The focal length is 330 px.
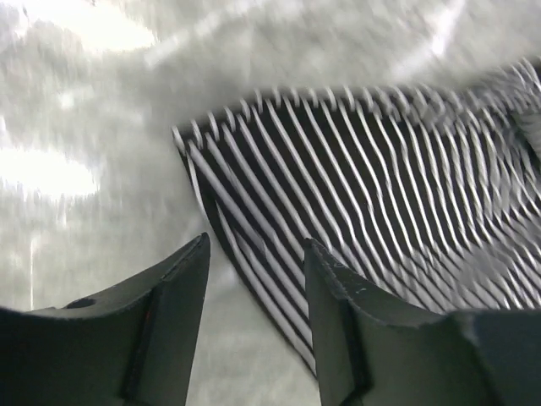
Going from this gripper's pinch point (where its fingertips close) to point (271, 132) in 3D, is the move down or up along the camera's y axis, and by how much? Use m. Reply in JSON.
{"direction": "up", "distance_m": 0.060}

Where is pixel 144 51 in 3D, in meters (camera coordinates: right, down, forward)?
(-0.059, -0.073, 0.157)

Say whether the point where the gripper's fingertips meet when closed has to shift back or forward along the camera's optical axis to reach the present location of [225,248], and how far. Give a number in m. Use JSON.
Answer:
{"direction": "forward", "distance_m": 0.059}

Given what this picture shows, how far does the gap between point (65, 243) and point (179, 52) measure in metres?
0.12

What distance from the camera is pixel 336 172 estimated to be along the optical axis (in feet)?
0.71

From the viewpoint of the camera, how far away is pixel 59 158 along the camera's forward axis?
6.33 inches

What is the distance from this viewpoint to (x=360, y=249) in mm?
246

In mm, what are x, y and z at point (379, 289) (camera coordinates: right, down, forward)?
(30, 23, 90)

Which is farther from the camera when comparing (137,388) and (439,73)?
(439,73)

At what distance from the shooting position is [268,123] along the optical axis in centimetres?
18.9

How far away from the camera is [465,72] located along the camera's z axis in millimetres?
221

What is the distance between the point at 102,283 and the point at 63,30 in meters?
0.13

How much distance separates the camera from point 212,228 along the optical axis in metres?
0.20

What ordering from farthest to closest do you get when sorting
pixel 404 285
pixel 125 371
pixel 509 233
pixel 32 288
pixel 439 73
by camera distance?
pixel 509 233 → pixel 404 285 → pixel 439 73 → pixel 32 288 → pixel 125 371

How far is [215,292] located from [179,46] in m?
0.15

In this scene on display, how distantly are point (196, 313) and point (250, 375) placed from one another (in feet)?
0.53

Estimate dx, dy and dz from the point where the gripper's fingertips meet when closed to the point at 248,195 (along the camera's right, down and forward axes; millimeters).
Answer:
(-6, -23, 52)

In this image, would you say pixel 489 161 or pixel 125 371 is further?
pixel 489 161

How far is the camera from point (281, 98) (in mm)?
186

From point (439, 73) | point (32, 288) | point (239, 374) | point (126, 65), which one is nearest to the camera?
point (126, 65)

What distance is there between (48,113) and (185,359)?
0.419ft

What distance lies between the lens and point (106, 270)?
0.19 meters

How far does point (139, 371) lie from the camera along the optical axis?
0.07m

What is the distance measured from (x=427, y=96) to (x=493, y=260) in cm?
18.5

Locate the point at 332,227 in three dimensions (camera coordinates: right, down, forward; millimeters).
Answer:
(44, 15, 230)

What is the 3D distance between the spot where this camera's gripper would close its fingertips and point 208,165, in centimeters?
6.1

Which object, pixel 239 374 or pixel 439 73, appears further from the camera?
pixel 239 374
